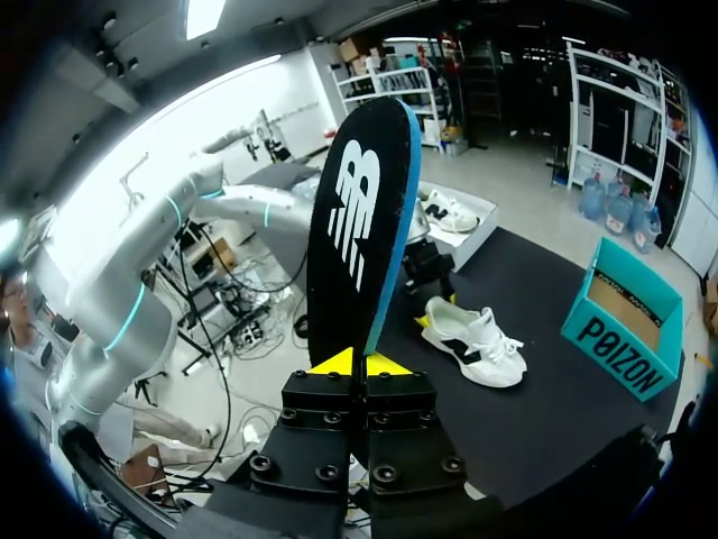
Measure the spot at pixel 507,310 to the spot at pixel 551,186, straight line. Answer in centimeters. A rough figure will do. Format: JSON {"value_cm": 268}
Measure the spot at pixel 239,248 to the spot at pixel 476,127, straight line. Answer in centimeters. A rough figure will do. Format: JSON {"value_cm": 508}
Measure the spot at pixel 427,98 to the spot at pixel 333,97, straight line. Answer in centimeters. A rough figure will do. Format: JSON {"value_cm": 212}
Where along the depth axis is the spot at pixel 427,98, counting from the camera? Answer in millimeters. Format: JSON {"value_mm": 3449}
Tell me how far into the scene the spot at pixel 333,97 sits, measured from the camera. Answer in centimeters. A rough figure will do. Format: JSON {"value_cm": 429}
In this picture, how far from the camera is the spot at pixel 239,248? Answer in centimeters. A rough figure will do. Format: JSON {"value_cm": 292}
